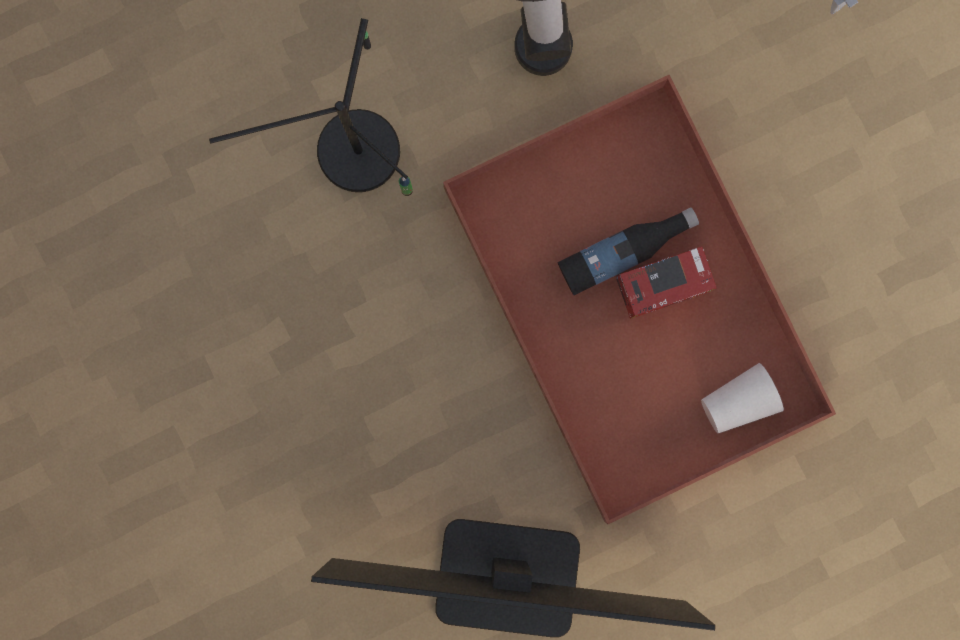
<question>For this image, is the cup seen at [743, 400] less than 1.7 meters away from the camera?</question>
<answer>No</answer>
<question>What's the distance from my viewpoint to the monitor seen at [510, 583] in metres?</question>
<answer>2.55</answer>
<question>Compute the depth of the box seen at [666, 282] in camera coordinates. Use metres.</question>
<answer>2.78</answer>
